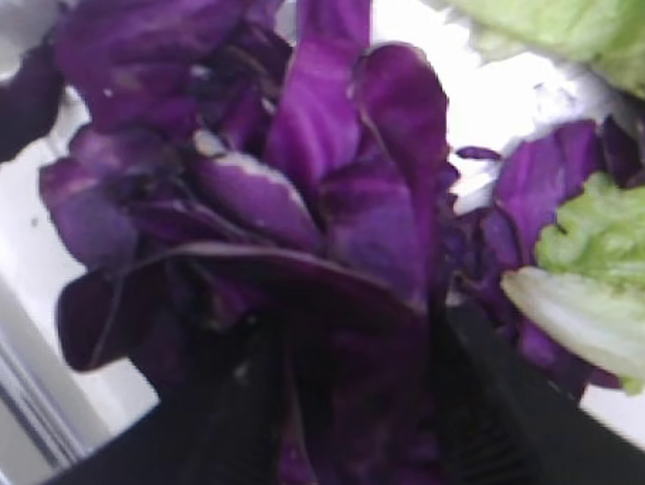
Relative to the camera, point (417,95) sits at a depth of 11.8 centimeters.
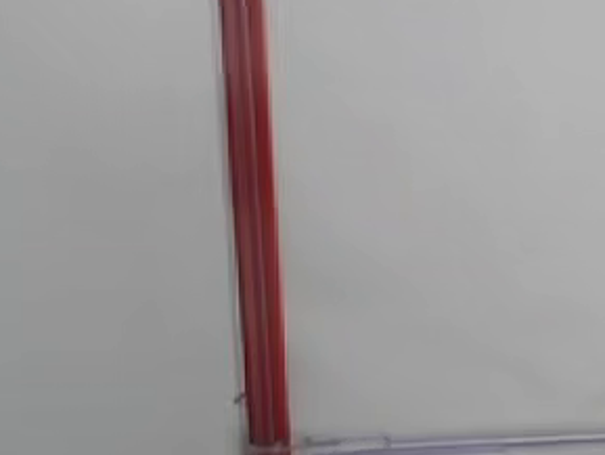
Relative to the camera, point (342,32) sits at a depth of 23.7 centimeters.
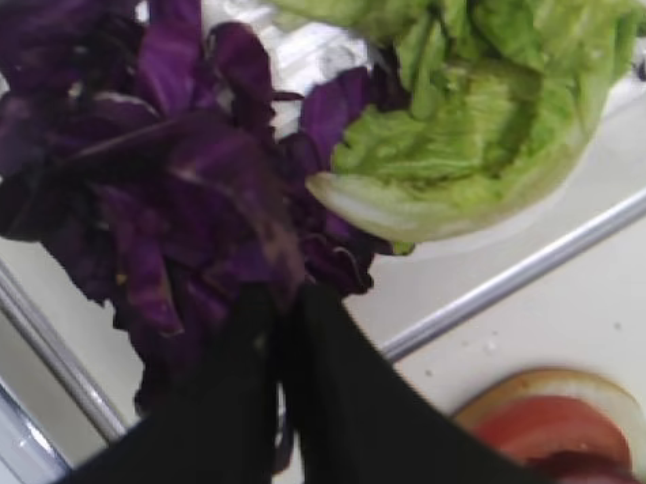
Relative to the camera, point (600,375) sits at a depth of 24.0 centimeters.
